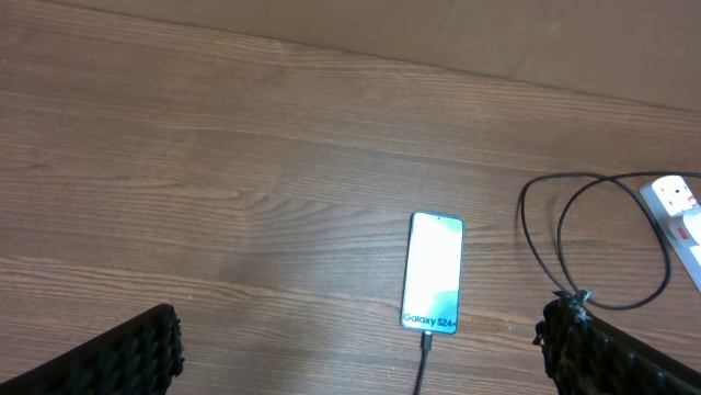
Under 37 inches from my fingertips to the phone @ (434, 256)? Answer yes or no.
Yes
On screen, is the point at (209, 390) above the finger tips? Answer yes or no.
No
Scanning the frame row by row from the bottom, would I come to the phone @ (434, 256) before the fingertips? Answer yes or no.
No
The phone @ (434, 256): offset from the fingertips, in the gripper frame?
Right by 4.5 inches, down by 8.5 inches, forward by 13.2 inches
